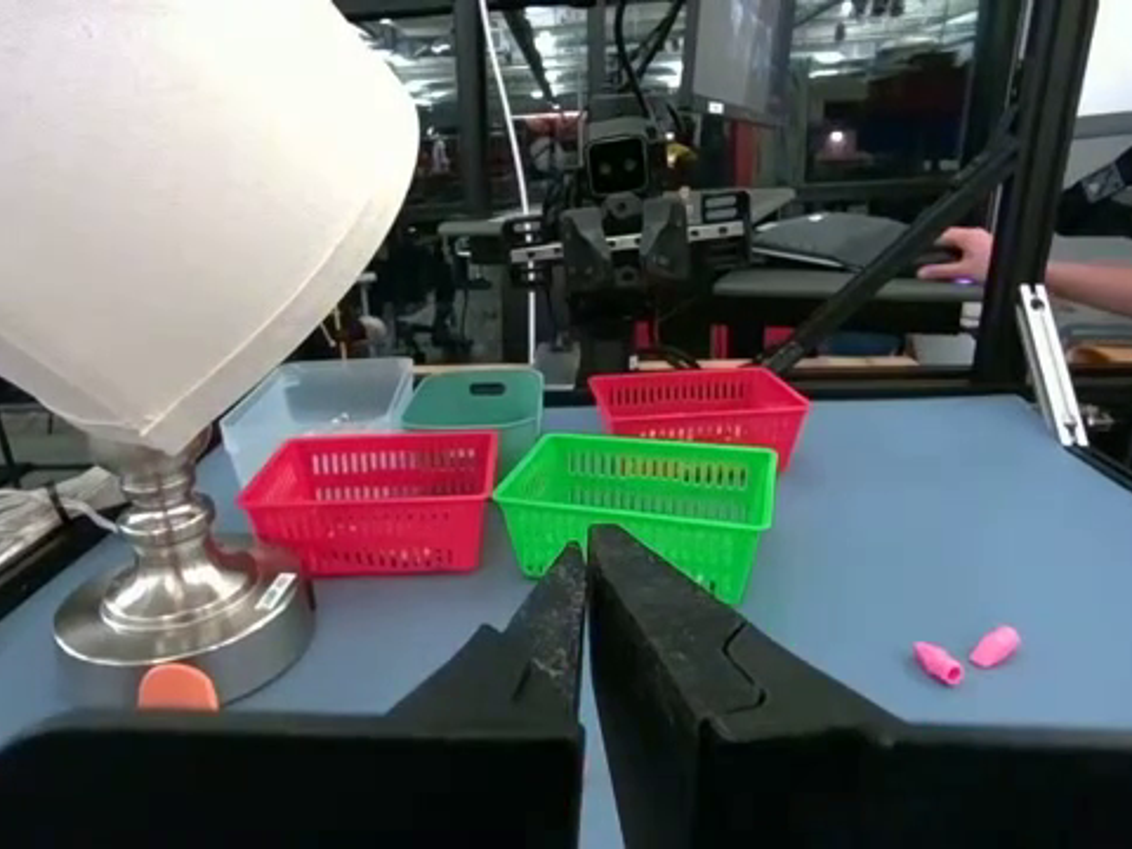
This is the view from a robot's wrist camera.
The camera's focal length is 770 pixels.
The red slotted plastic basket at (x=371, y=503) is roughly 141 mm across.
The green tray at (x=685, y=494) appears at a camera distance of 500 mm.
